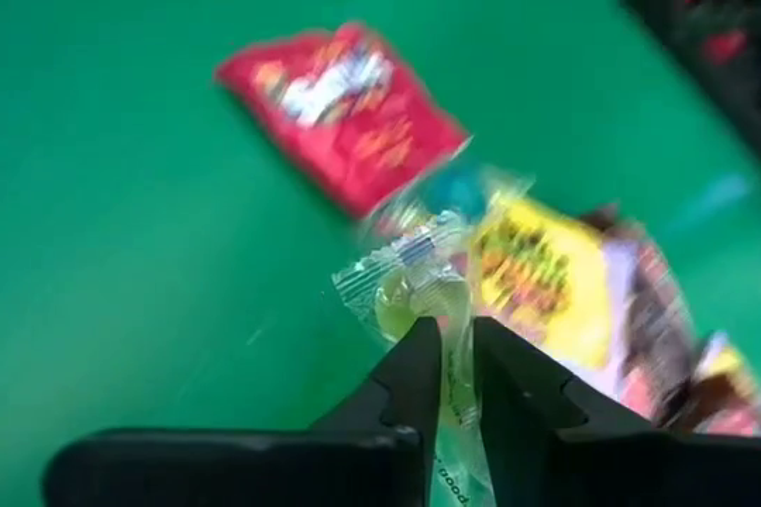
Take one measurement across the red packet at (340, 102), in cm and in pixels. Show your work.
Physical size ≈ 7.2 cm
Edges: (283, 40), (411, 180)
Apparent size = sqrt((411 - 283)^2 + (180 - 40)^2) = 190 px
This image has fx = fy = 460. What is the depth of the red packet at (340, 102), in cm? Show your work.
Depth = focal length * physical size / apparent size = 460 * 7.2 / 190 = 17.4 cm
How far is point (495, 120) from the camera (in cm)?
23.4
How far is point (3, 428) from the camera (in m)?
0.091
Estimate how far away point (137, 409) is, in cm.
10.5
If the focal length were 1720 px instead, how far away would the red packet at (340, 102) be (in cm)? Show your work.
Depth = focal length * physical size / apparent size = 1720 * 7.2 / 190 = 65.2 cm
